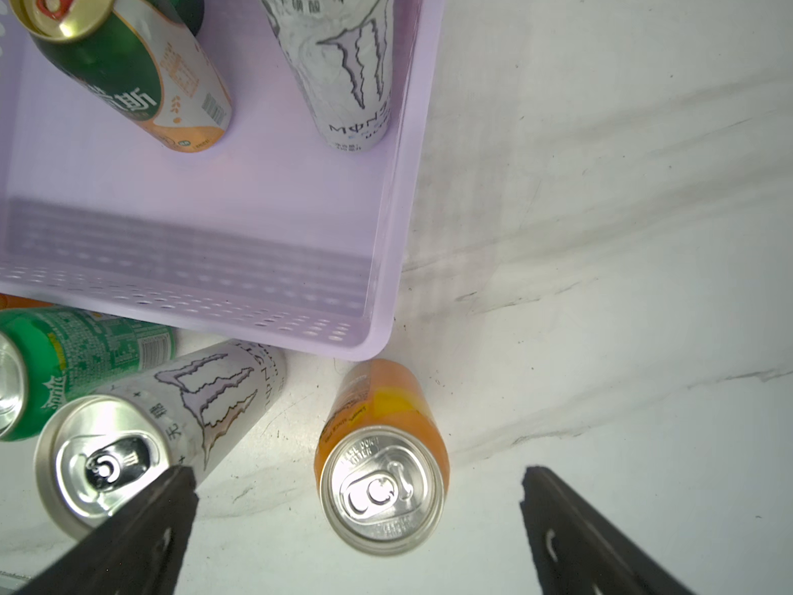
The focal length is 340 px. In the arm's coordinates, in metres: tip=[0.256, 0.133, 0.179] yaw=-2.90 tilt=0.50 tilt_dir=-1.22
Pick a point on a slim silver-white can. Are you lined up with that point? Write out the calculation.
Slim silver-white can: at (332, 26)
Spot straight below the gripper: (368, 418)
Offset right in the picture: about -0.013 m
Offset up in the picture: about 0.147 m
Picture right, in the arm's axes = (cos(yaw), sin(yaw)) = (cos(-2.90), sin(-2.90)) = (-0.971, -0.239)
Picture up, in the arm's axes = (-sin(yaw), cos(yaw)) = (0.239, -0.971)
Move = offset right * picture right + offset up * picture up = -0.013 * (-0.971, -0.239) + 0.147 * (0.239, -0.971) = (0.048, -0.140) m
New position = tip + move = (0.256, 0.133) + (0.048, -0.140) = (0.304, -0.007) m
Distance to move = sqrt(0.048^2 + (-0.140)^2) = 0.148 m
Lined up (within 0.02 m)? 0.148 >= 0.02, so no
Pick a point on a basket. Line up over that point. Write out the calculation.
Basket: at (248, 238)
Spot straight below the gripper: (368, 418)
Offset right in the picture: about -0.099 m
Offset up in the picture: about 0.093 m
Picture right, in the arm's axes = (cos(yaw), sin(yaw)) = (cos(-2.90), sin(-2.90)) = (-0.971, -0.239)
Picture up, in the arm's axes = (-sin(yaw), cos(yaw)) = (0.239, -0.971)
Move = offset right * picture right + offset up * picture up = -0.099 * (-0.971, -0.239) + 0.093 * (0.239, -0.971) = (0.118, -0.067) m
New position = tip + move = (0.256, 0.133) + (0.118, -0.067) = (0.374, 0.066) m
Distance to move = sqrt(0.118^2 + (-0.067)^2) = 0.136 m
Lined up already (within 0.02 m)? 0.136 >= 0.02, so no
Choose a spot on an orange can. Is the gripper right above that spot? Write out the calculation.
Orange can: at (383, 456)
Spot straight below the gripper: (368, 418)
Offset right in the picture: about 0.007 m
Offset up in the picture: about -0.015 m
Picture right, in the arm's axes = (cos(yaw), sin(yaw)) = (cos(-2.90), sin(-2.90)) = (-0.971, -0.239)
Picture up, in the arm's axes = (-sin(yaw), cos(yaw)) = (0.239, -0.971)
Move = offset right * picture right + offset up * picture up = 0.007 * (-0.971, -0.239) + (-0.015) * (0.239, -0.971) = (-0.010, 0.013) m
New position = tip + move = (0.256, 0.133) + (-0.010, 0.013) = (0.246, 0.146) m
Distance to move = sqrt((-0.010)^2 + 0.013^2) = 0.016 m
Lined up (within 0.02 m)? 0.016 < 0.02, so yes
